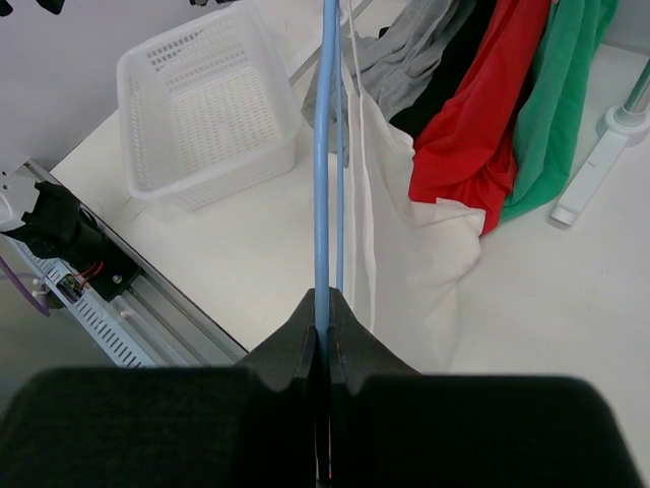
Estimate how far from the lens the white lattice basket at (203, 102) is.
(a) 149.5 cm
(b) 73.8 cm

(b) 73.8 cm

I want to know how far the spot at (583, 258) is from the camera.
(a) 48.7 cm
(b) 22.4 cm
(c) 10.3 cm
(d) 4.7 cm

(a) 48.7 cm

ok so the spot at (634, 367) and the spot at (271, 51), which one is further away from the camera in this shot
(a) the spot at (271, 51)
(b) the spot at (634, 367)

(a) the spot at (271, 51)

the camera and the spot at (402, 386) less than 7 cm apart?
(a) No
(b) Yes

(b) Yes

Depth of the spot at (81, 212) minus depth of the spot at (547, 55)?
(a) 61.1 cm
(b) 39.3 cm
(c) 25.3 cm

(c) 25.3 cm

